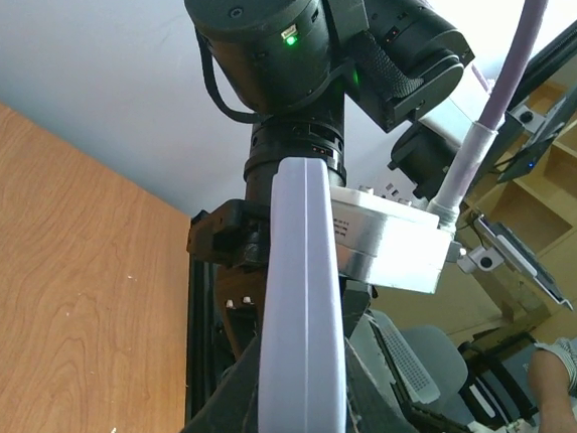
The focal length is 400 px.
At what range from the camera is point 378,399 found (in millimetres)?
62

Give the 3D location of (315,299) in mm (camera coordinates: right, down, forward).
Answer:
(5, 15, 72)

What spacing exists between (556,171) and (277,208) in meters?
3.22

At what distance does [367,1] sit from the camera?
237 mm

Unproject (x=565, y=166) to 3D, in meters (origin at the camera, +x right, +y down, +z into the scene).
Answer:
(1.912, -0.344, 2.664)

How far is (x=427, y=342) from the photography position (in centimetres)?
136.6

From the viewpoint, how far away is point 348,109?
728mm

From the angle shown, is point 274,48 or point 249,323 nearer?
point 274,48

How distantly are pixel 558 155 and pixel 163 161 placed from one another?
2.89 metres

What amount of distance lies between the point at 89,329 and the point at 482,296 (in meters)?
2.83

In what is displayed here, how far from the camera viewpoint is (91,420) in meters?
0.36

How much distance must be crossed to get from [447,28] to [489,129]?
103mm

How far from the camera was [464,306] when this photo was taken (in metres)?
2.71

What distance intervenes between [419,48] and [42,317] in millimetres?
416

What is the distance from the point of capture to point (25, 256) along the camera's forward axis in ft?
1.42

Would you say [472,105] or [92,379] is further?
[92,379]

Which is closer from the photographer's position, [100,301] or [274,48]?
[274,48]

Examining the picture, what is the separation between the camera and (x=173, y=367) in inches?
18.71

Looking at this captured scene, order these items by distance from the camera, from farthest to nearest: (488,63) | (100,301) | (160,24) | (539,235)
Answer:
(539,235), (488,63), (160,24), (100,301)

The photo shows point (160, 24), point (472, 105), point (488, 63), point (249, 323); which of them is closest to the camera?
point (249, 323)

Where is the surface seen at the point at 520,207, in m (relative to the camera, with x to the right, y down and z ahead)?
(1.667, -0.062, 2.790)

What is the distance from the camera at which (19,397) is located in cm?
33.2

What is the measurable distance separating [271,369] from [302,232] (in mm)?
29
